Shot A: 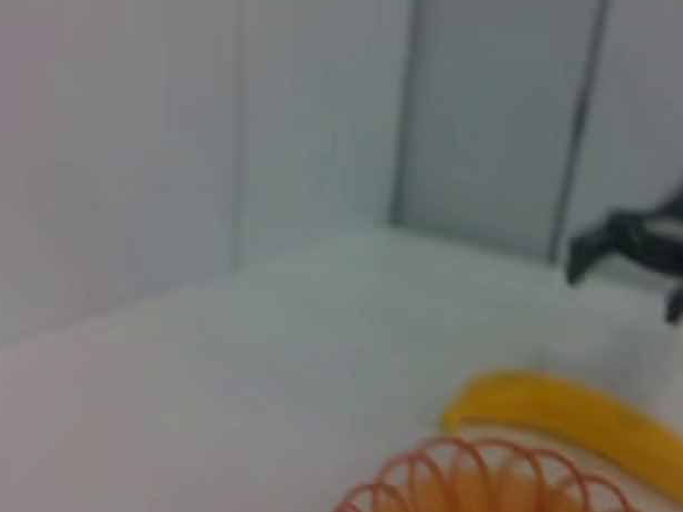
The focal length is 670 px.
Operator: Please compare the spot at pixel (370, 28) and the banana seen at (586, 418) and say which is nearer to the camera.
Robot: The banana seen at (586, 418).
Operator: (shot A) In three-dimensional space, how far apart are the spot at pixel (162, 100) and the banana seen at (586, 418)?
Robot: Roughly 44.9 cm.
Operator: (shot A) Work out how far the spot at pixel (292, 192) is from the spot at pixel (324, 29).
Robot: Roughly 20.2 cm.
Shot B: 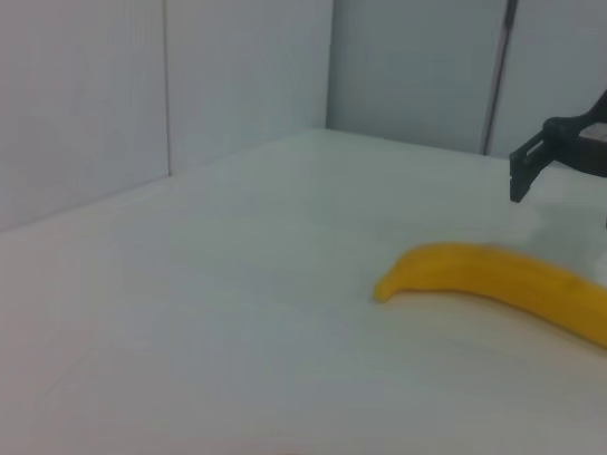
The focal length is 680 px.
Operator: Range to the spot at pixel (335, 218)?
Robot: Roughly 68.5 cm.
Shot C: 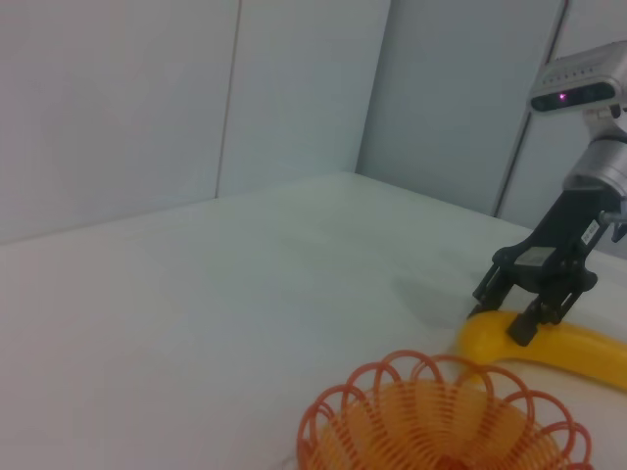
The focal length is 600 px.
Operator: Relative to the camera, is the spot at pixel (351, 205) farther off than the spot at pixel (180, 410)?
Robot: Yes.
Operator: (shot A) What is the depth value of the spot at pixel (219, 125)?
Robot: Roughly 69.4 cm.
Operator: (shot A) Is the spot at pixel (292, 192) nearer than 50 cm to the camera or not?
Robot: No.
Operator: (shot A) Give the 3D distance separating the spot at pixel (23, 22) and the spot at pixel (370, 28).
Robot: Roughly 52.4 cm.
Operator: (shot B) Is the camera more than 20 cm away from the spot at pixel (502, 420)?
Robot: Yes.
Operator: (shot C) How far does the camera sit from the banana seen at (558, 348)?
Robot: Roughly 48.3 cm.
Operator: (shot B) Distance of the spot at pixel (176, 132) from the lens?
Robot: Roughly 77.8 cm.
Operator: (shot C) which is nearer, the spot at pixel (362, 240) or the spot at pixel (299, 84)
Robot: The spot at pixel (362, 240).
